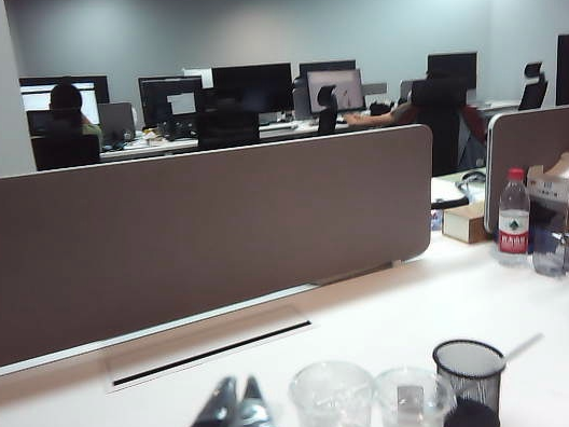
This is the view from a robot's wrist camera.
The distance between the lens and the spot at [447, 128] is 276.1 cm.
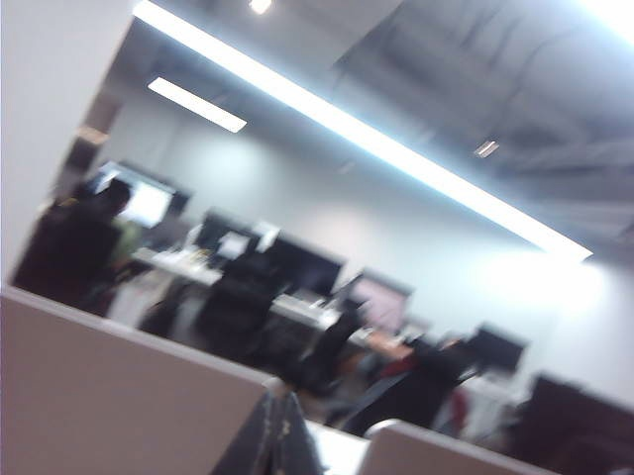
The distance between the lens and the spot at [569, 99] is 374.5 cm.
